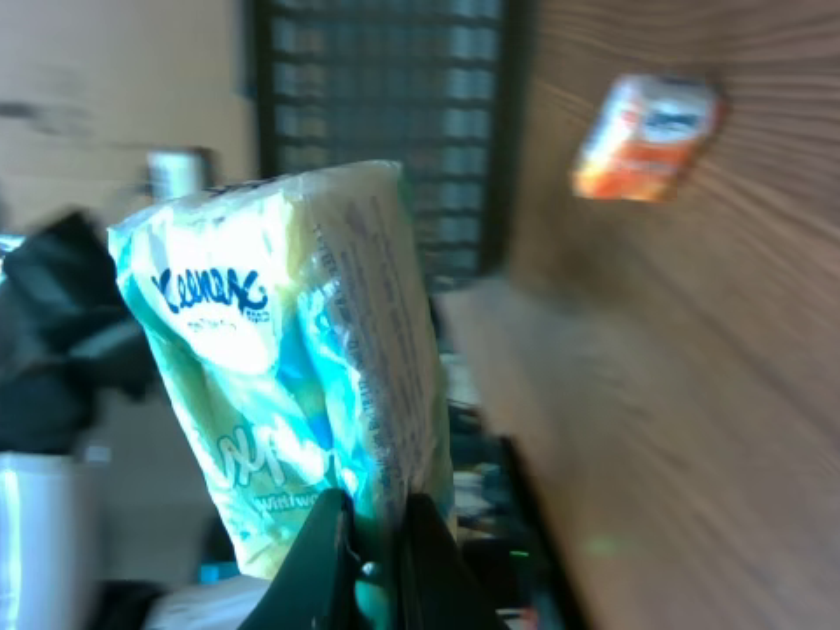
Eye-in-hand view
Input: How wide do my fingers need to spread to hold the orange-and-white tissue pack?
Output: 5.6 cm
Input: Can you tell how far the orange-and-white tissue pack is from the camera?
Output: 29.5 cm
